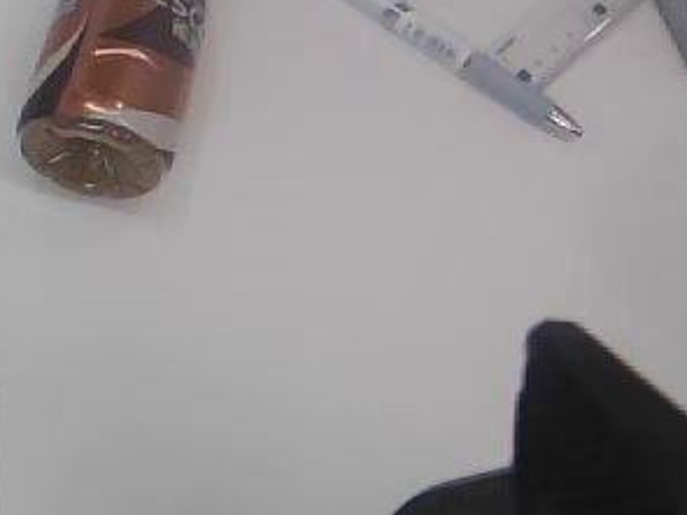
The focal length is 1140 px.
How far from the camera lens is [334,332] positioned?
0.439 metres

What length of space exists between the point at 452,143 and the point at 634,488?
39.0 centimetres

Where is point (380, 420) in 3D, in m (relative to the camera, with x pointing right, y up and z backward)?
(0.013, -0.058, -0.432)

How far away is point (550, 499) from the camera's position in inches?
4.50

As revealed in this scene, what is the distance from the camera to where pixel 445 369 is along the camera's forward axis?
0.444m

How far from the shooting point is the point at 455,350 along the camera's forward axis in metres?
0.447

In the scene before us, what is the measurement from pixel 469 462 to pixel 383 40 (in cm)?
17.7

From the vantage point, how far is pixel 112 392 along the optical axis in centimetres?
41.2

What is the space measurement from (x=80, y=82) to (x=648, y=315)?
0.786ft

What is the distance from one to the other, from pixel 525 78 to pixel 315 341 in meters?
0.151

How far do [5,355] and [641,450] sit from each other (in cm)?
34.3

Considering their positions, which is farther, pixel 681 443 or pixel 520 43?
pixel 520 43

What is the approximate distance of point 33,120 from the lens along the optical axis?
39.0 centimetres

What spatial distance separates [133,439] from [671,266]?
0.738 feet

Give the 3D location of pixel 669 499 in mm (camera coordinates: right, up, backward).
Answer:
(23, -17, -90)

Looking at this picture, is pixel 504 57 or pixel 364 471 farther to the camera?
pixel 504 57

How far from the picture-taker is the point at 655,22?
52.3 cm

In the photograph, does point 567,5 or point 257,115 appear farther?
point 567,5

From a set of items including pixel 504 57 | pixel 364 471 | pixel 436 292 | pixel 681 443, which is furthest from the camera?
pixel 504 57

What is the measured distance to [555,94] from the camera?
0.498 m

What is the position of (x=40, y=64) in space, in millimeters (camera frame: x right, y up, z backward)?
(-110, 69, -404)

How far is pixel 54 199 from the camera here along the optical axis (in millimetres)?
431

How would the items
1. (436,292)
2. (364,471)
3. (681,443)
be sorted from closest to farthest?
(681,443) < (364,471) < (436,292)
